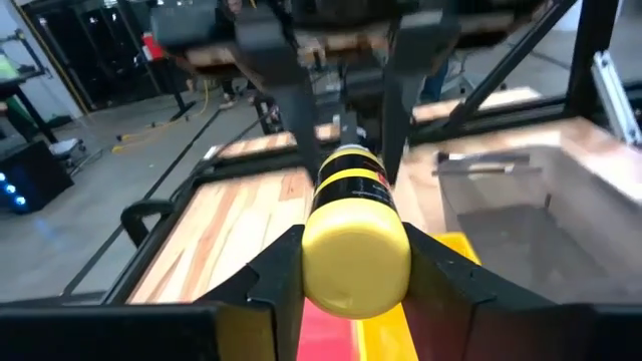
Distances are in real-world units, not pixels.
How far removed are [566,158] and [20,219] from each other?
12.690 ft

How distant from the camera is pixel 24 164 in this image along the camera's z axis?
2837 millimetres

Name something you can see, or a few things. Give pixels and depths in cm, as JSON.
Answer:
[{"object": "yellow paint bottle", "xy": [353, 217], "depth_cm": 9.0}]

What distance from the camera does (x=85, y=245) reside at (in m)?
2.238

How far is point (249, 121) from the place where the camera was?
355.3 cm

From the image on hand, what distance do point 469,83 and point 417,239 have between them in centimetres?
272.9

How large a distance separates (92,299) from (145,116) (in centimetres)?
341.4

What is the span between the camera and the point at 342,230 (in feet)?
0.290

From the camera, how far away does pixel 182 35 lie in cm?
14.9

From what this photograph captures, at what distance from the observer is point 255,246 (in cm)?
46.9

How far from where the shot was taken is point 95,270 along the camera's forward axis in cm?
197.0

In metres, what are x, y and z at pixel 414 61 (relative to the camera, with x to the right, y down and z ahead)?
(0.043, -0.057, 0.151)

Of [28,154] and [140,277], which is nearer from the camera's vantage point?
[140,277]

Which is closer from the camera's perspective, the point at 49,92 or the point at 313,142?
the point at 313,142

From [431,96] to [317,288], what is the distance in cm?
244.5

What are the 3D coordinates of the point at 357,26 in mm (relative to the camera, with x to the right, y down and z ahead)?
(18, -80, 165)

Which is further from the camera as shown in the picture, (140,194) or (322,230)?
(140,194)

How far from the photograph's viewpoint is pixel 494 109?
61.4 centimetres
